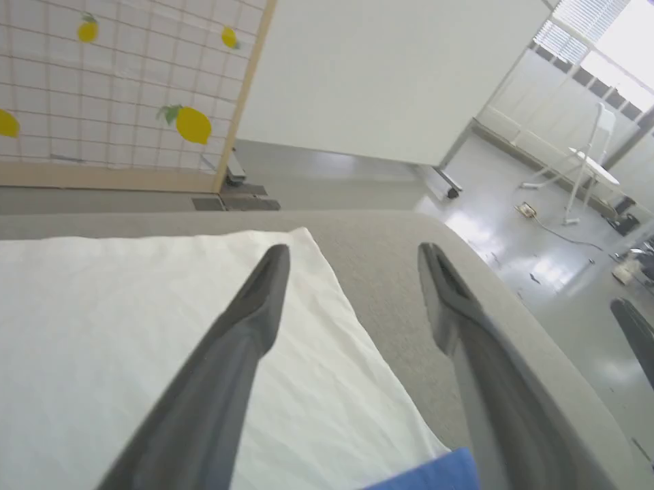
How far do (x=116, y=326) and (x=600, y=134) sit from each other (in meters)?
2.936

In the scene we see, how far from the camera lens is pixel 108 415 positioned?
199 mm

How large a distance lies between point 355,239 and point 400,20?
91.1cm

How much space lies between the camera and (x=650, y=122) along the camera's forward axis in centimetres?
264.5

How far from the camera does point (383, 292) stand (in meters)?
0.385

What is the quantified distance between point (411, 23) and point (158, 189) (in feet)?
3.014

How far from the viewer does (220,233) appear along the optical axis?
14.04 inches

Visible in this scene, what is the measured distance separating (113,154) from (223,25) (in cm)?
37.0

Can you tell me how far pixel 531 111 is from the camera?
2.919m

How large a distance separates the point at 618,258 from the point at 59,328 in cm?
302.9

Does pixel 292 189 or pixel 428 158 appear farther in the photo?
pixel 428 158

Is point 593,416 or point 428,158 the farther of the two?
point 428,158

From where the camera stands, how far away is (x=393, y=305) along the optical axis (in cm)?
37.5

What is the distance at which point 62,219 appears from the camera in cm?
29.3

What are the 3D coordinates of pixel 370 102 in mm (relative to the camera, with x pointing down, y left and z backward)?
(-523, -156, -1206)

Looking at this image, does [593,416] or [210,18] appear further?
[210,18]

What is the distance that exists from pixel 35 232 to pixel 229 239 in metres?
0.157

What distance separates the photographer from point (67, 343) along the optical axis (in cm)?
21.7

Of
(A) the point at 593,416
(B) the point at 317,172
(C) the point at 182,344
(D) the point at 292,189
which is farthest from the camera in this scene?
(B) the point at 317,172

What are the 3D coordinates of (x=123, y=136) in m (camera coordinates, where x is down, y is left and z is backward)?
(-0.236, 0.440, -0.725)

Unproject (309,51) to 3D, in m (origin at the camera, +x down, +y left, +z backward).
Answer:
(-0.562, 0.052, -0.952)

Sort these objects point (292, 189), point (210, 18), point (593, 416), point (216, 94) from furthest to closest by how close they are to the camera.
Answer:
1. point (292, 189)
2. point (216, 94)
3. point (210, 18)
4. point (593, 416)

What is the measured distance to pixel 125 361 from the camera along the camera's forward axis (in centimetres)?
22.4
